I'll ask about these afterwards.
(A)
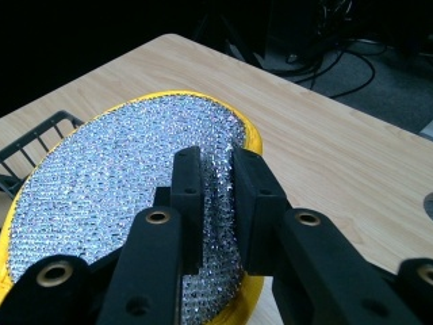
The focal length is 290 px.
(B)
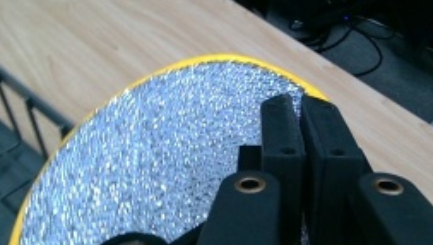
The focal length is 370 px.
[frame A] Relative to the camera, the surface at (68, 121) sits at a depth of 1.4 ft.
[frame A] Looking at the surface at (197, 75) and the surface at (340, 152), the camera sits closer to the surface at (340, 152).
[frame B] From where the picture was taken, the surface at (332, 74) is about 1.3 ft away.
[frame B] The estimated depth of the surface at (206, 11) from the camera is 1.5 ft.
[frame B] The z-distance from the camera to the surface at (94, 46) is 1.3 ft.
